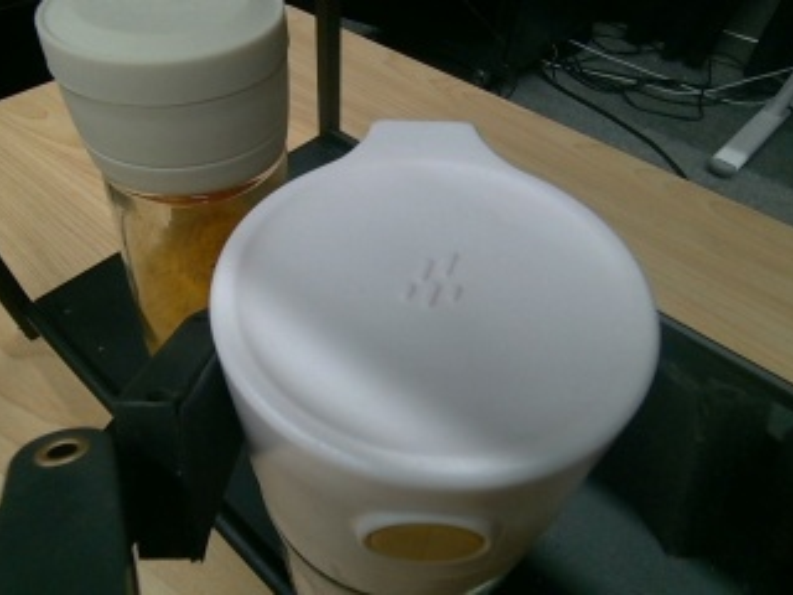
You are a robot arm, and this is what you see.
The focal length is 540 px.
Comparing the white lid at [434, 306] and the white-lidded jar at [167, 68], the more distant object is the white-lidded jar.
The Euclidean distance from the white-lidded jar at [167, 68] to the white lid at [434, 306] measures 8.1 centimeters.
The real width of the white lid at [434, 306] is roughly 5.5 centimeters.
